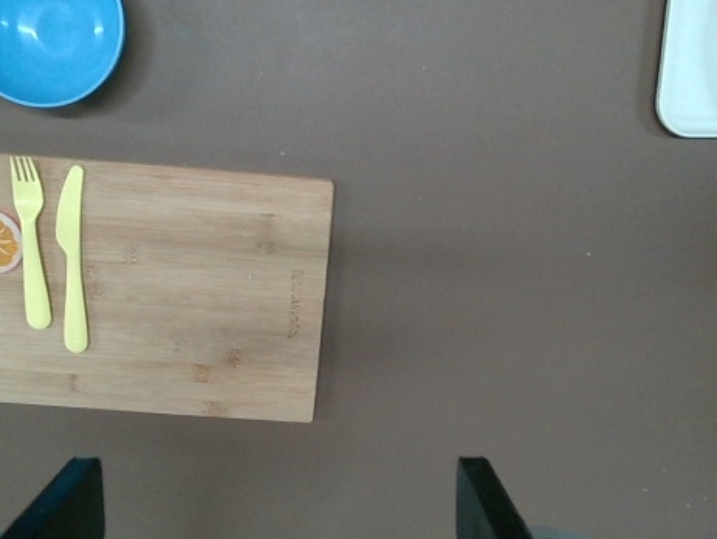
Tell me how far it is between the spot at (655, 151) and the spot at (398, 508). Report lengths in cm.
The spot at (398, 508) lies at a distance from the spot at (655, 151) of about 43.8 centimeters.
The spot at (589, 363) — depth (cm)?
From where the picture was taken, the spot at (589, 363) is about 62.3 centimeters away.
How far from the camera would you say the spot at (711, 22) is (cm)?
Along the camera's viewing axis, the spot at (711, 22) is 55.2 centimeters out.
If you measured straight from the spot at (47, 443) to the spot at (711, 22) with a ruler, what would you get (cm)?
The Euclidean distance from the spot at (47, 443) to the spot at (711, 22) measures 74.8 centimeters.
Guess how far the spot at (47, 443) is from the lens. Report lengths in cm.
From the look of it, the spot at (47, 443) is 58.6 centimeters from the camera.
